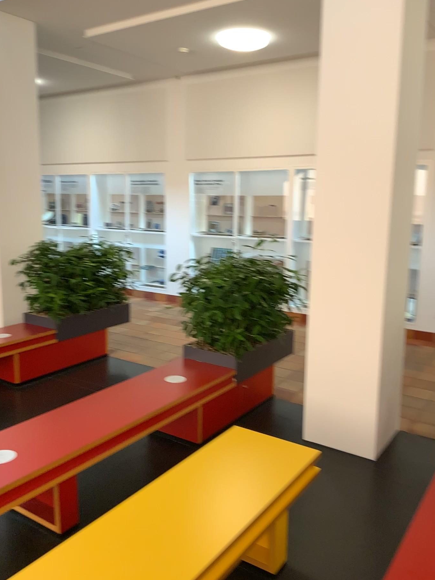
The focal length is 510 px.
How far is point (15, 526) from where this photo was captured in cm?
268

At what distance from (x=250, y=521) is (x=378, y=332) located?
170 cm

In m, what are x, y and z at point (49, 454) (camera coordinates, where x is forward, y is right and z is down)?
(2.49, -0.81, 0.80)

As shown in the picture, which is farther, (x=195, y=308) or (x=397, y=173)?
(x=195, y=308)

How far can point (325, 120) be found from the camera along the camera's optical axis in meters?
3.26

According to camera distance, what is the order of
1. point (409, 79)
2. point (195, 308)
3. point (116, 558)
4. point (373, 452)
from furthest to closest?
1. point (195, 308)
2. point (373, 452)
3. point (409, 79)
4. point (116, 558)

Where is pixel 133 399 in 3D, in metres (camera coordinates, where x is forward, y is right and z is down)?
(3.23, -0.53, 0.69)

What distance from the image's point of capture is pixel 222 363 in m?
3.93

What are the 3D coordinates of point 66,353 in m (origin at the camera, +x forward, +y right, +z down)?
(4.99, -1.47, 0.62)

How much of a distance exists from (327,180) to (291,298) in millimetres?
1344

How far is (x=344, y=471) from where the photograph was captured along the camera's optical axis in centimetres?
328

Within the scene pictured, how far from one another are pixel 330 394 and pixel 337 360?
0.82 feet

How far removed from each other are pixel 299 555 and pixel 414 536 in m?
0.73

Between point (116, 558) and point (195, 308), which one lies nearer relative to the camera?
point (116, 558)

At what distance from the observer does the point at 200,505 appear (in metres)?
2.11

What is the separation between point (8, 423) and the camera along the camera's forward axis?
403 centimetres

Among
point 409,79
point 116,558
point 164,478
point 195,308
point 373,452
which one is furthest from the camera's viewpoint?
point 195,308

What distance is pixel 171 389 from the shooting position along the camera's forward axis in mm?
3390

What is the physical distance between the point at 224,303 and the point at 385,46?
1.97m

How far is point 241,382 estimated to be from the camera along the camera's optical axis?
392 centimetres

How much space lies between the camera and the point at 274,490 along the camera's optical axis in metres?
2.22

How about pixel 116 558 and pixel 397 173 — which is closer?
pixel 116 558

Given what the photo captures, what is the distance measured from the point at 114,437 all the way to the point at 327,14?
2.85 meters
